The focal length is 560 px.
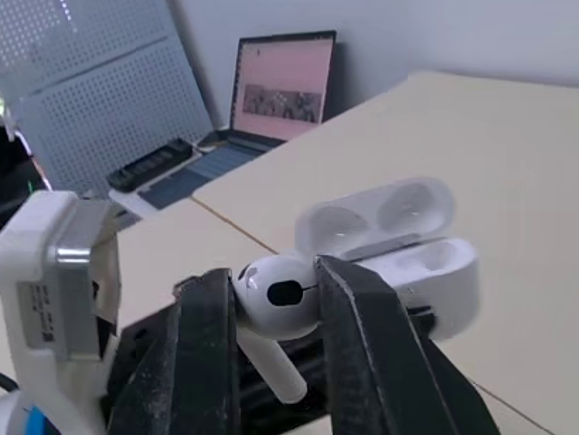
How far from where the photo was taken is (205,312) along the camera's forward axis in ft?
0.256

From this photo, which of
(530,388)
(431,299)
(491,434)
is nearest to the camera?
(491,434)

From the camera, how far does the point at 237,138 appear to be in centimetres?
112.2

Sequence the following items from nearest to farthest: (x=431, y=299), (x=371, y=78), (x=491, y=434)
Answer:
(x=491, y=434) → (x=431, y=299) → (x=371, y=78)

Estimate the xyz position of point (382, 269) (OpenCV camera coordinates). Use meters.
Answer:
(0.022, 0.013, 0.133)

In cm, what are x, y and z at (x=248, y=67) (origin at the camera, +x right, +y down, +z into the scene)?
(-8.6, -30.7, 110.8)

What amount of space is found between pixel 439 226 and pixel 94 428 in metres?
0.122

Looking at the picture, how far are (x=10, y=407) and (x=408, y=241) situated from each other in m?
0.162

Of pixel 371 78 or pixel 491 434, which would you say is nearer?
pixel 491 434

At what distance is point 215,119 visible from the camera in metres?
1.500

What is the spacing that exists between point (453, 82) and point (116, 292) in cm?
69.9

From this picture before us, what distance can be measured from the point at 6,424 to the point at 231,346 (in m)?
0.162

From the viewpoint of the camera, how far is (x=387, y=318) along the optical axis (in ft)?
0.250

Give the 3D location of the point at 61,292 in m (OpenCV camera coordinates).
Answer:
(-0.064, 0.021, 0.145)

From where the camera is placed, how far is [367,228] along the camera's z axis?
138 mm

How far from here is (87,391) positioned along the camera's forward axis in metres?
0.166

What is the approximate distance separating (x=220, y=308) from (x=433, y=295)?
7.0 centimetres

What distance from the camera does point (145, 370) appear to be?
68mm

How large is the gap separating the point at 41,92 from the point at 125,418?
1385 millimetres

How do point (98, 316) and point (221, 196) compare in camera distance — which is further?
point (221, 196)

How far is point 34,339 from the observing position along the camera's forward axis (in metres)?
0.149

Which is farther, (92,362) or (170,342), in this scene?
(92,362)

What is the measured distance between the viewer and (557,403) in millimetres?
307
